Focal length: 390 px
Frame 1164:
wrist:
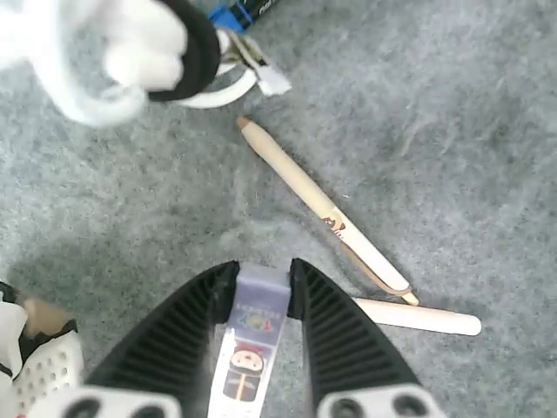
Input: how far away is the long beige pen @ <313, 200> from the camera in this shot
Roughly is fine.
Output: approximately 21cm
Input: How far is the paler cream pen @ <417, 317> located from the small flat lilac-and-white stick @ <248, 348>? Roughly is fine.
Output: approximately 14cm
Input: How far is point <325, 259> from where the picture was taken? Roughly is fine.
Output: approximately 23cm
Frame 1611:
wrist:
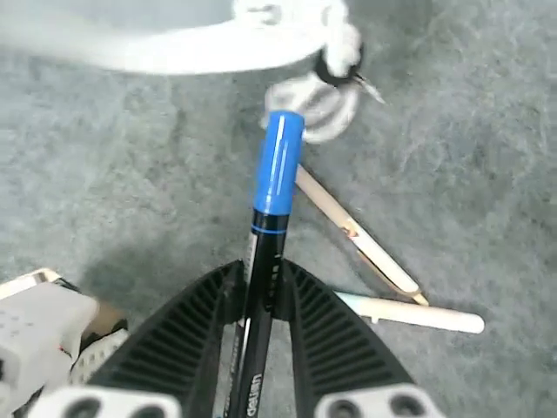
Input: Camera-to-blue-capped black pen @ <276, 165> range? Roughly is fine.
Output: approximately 12cm
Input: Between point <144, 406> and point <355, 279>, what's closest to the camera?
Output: point <144, 406>
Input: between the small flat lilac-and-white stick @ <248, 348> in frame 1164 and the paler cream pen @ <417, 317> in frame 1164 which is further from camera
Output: the paler cream pen
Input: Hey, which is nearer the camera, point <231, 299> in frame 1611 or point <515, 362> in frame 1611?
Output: point <231, 299> in frame 1611
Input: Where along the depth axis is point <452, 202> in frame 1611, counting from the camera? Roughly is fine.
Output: approximately 25cm
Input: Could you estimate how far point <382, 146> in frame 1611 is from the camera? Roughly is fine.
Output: approximately 25cm
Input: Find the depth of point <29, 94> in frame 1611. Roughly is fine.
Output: approximately 27cm
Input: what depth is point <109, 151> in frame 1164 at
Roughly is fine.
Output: approximately 21cm
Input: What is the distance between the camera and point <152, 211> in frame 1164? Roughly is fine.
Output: approximately 22cm
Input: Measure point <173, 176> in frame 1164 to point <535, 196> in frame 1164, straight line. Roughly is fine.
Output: approximately 20cm
